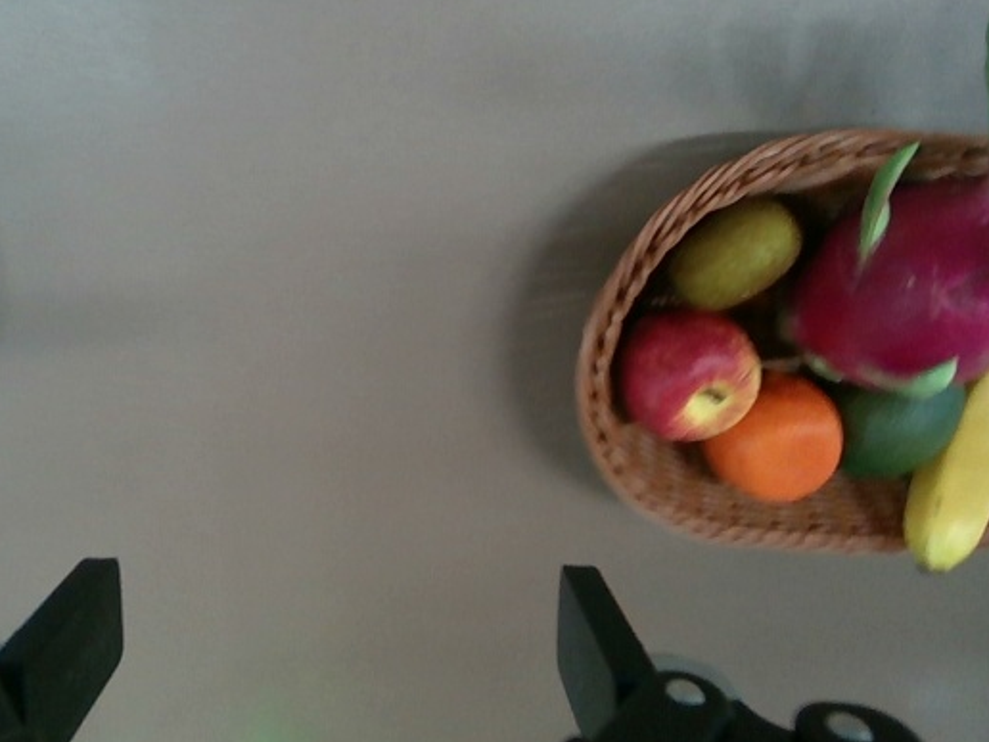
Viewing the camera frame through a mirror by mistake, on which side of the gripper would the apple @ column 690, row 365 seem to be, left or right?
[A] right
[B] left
B
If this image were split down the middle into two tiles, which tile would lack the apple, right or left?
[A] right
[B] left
B
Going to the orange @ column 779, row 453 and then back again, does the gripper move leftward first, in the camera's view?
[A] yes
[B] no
B
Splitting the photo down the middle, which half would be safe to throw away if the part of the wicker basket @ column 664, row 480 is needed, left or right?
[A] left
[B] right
A
